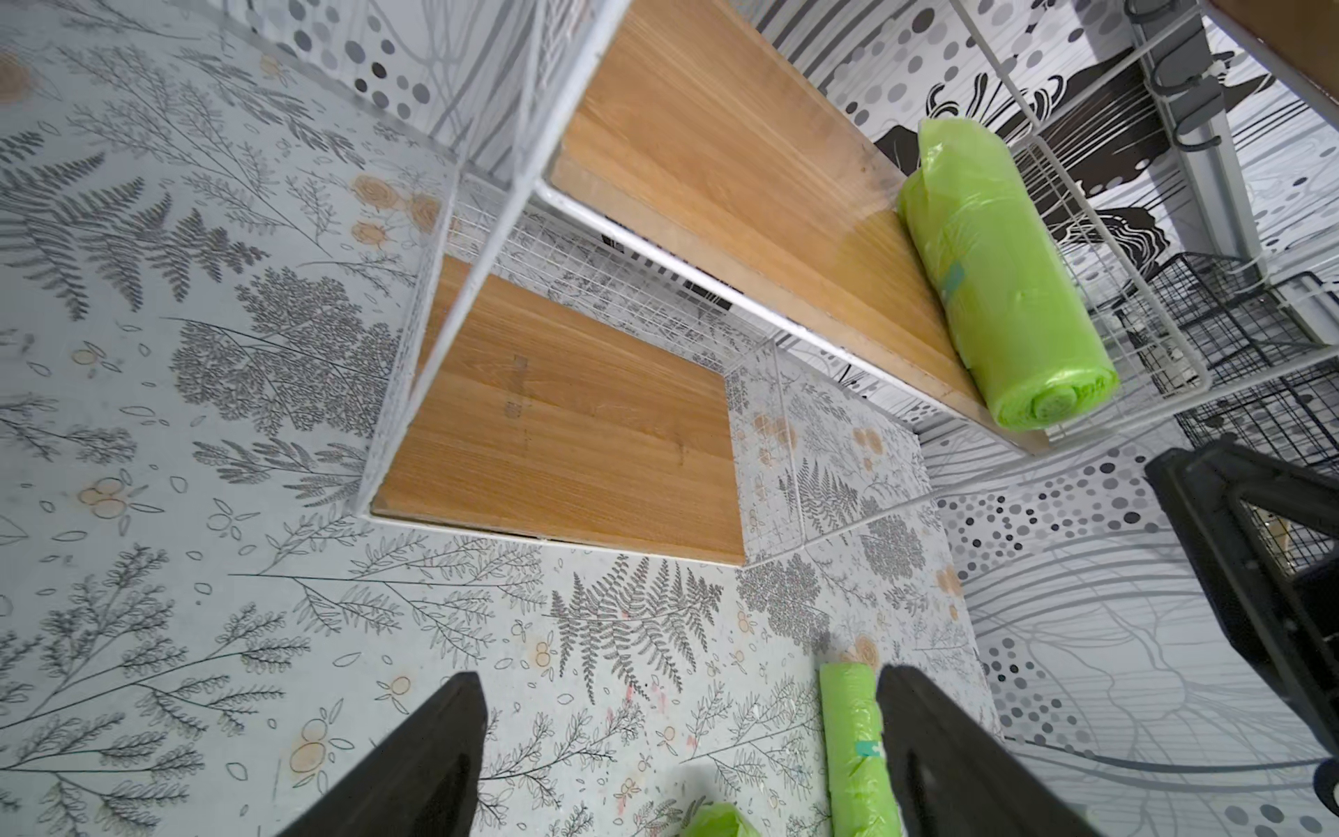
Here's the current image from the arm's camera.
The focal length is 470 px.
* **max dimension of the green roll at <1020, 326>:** 15.6 cm
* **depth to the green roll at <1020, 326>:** 20.2 cm
